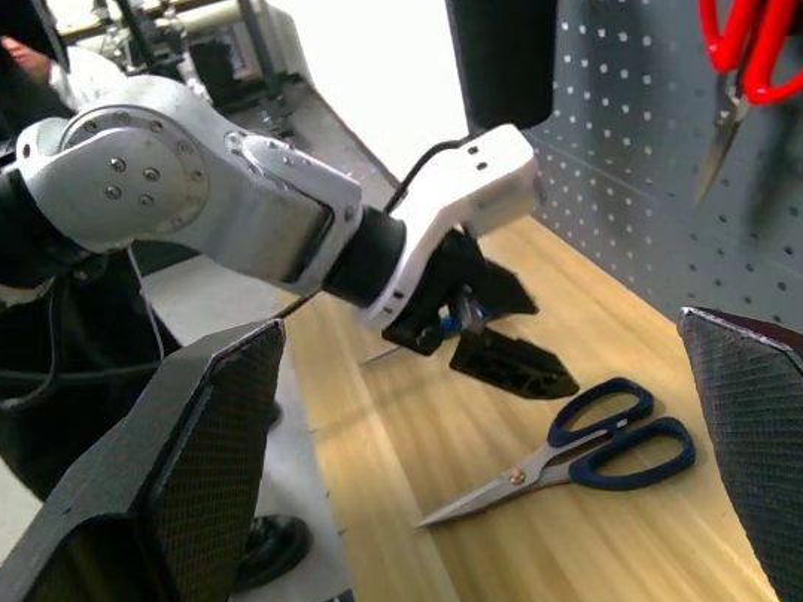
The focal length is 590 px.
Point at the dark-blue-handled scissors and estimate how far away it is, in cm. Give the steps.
Position in the image: (614, 438)
Endpoints: (440, 508), (668, 417)
Apparent size = sqrt((668 - 440)^2 + (508 - 417)^2) = 245 px
Real size ≈ 15.4 cm
Distance = focal length * real size / apparent size = 590 * 15.4 / 245 = 37.1 cm
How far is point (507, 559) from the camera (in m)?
0.325
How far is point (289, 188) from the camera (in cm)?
25.7
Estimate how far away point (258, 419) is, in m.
0.088
